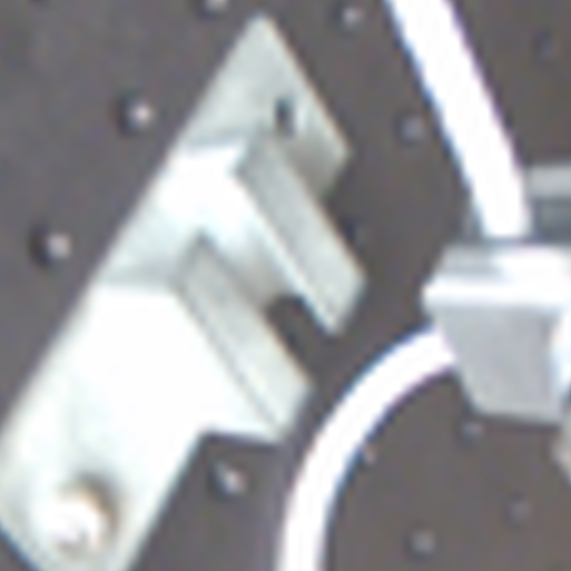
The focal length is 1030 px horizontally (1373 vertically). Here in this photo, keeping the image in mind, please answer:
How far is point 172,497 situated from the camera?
0.626 ft

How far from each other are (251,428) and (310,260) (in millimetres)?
24

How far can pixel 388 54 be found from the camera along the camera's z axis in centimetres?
22.6

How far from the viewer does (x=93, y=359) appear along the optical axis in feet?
0.583

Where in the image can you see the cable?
(438, 24)

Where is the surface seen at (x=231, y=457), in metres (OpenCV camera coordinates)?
(-0.011, 0.025, 0.200)

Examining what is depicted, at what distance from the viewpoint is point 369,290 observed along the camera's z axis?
8.72 inches

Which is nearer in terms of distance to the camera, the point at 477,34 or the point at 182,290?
the point at 182,290

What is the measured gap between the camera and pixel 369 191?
8.72 inches

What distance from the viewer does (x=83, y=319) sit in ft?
0.583

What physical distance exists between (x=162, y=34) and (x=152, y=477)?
0.202ft

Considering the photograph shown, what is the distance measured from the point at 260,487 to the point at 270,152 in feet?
0.185

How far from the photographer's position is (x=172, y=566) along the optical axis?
19.1cm

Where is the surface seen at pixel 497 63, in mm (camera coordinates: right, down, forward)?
(52, -41, 248)

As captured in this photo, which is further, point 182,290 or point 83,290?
point 83,290

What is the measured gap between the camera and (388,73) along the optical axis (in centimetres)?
22.5

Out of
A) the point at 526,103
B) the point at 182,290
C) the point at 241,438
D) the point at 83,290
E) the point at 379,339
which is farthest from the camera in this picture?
the point at 526,103
